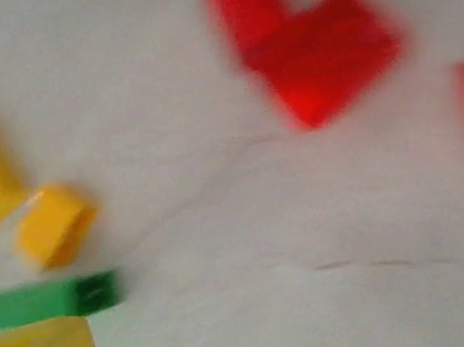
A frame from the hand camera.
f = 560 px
A caption banner slides in from one edge of the photo. From which edge, top or bottom, must it come to cover the yellow brick at 56,224 before the green lego at 81,296?
(A) top
(B) bottom
A
For someone facing the lens head-on, which arm, right or left, could reach the yellow brick at 56,224 without crossing their body?
(A) left
(B) right
B
